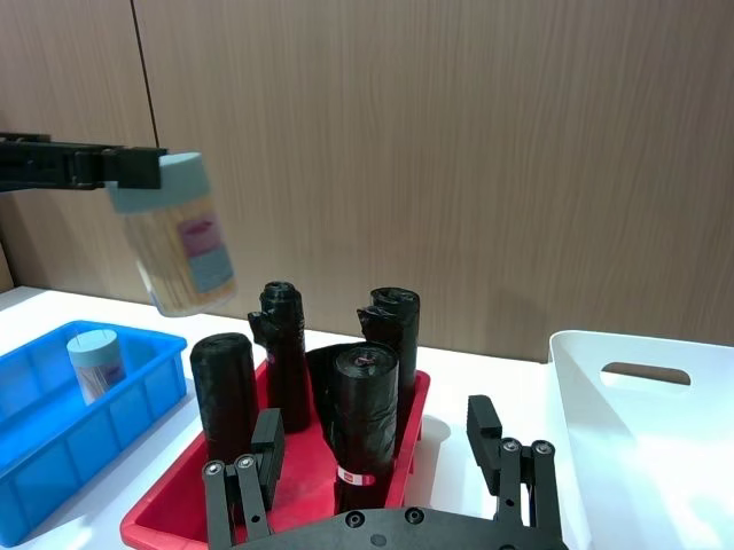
The spot at pixel 90,213 lies at roughly 75.3 centimeters from the camera.
Of the spot at pixel 357,285 and the spot at pixel 517,452, the camera is farther from the spot at pixel 357,285.
Of the spot at pixel 538,111 and the spot at pixel 225,59, the one farther from the camera is the spot at pixel 225,59.
Seen from the camera, the spot at pixel 371,31 lies at a depth of 52.5 centimeters.
A string stretched from the spot at pixel 357,285 to the spot at pixel 90,213 would measure 47.7 centimeters.
The spot at pixel 110,303 sits 80.0 centimeters from the camera.
